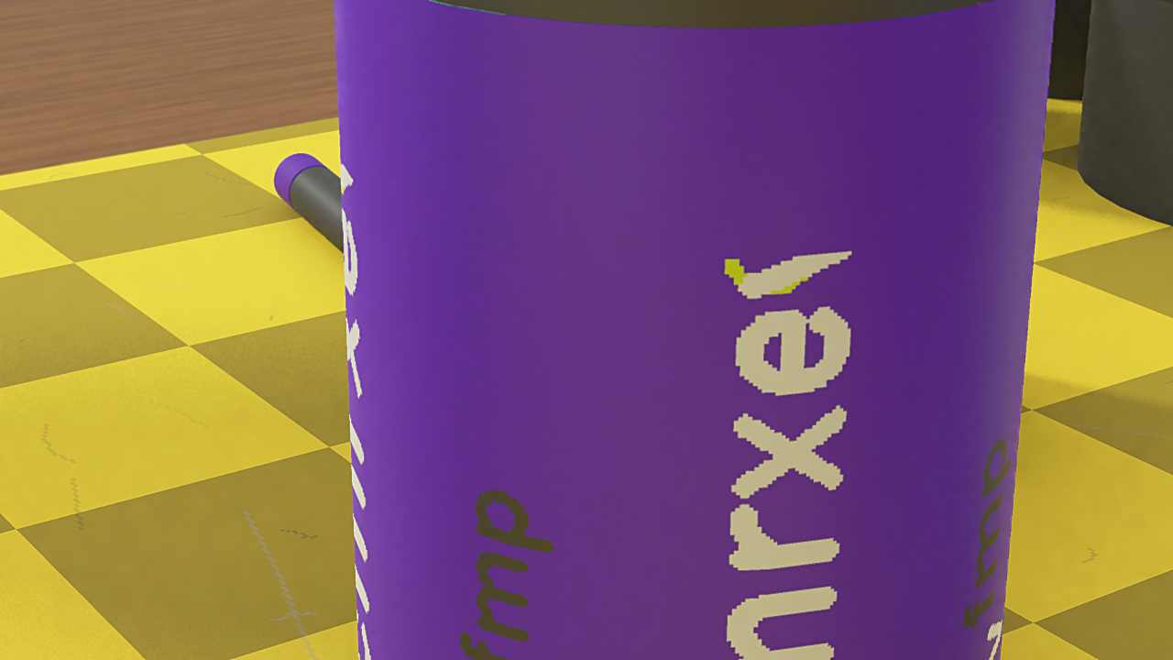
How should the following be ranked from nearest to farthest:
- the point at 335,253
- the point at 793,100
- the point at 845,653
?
1. the point at 793,100
2. the point at 845,653
3. the point at 335,253

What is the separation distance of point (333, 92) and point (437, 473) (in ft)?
9.430

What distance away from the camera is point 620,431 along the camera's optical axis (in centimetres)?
18.9

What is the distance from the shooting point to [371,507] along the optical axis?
0.212m

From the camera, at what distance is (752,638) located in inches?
7.71

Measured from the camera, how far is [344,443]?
0.312m

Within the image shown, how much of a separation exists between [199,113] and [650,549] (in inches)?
110.52

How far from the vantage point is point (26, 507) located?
292 millimetres

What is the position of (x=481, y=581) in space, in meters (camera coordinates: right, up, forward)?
(-0.009, -0.023, 0.200)

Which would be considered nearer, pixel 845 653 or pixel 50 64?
pixel 845 653

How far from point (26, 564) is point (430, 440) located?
9.8 cm

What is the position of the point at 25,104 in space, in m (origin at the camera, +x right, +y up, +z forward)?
(-0.750, 0.301, 2.967)

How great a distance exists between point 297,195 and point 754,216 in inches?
8.84

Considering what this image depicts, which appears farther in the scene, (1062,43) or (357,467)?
(1062,43)

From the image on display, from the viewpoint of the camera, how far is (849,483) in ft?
0.632

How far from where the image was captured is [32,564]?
27.8cm

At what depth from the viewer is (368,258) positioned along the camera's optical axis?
201 mm

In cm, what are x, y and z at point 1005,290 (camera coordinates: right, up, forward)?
(3.8, 0.4, 19.9)

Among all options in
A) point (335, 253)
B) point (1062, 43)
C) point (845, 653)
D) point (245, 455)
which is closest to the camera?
point (845, 653)

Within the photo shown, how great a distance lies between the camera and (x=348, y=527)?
287mm

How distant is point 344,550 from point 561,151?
113 mm

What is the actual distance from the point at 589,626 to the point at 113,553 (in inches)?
4.07
